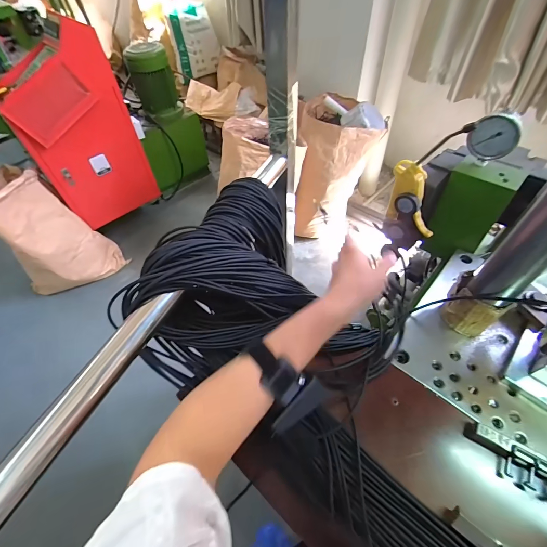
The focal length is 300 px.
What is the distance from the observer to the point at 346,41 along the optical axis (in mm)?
1429

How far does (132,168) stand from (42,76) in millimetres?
538

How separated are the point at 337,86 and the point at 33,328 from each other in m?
2.174

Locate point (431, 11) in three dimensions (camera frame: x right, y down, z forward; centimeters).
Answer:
(84.9, -140.3, 158.9)

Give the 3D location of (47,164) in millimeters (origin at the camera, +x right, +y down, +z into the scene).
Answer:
(-1051, -508, 1376)

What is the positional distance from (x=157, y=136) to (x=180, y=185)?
383 millimetres

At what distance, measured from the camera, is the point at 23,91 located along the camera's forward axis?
1.212 m

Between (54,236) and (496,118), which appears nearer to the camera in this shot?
(496,118)

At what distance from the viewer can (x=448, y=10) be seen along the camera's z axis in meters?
1.503

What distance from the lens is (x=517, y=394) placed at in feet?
1.270

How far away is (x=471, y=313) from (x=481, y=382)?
9.2 centimetres

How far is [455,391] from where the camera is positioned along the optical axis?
15.40 inches

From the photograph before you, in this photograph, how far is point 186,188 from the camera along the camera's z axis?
2213 mm

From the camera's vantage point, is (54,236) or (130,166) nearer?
(54,236)

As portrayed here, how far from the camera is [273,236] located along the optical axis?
1.637ft

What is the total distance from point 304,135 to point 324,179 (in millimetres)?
221

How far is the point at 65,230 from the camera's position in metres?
1.475

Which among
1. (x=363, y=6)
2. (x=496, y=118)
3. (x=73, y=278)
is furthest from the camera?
(x=73, y=278)

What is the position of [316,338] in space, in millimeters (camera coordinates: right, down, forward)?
(46, 69, 314)

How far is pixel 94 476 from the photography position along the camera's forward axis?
400 millimetres

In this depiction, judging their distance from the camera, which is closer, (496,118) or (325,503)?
(325,503)

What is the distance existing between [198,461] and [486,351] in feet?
1.344

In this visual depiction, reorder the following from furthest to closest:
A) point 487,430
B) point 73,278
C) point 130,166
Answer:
point 130,166 → point 73,278 → point 487,430
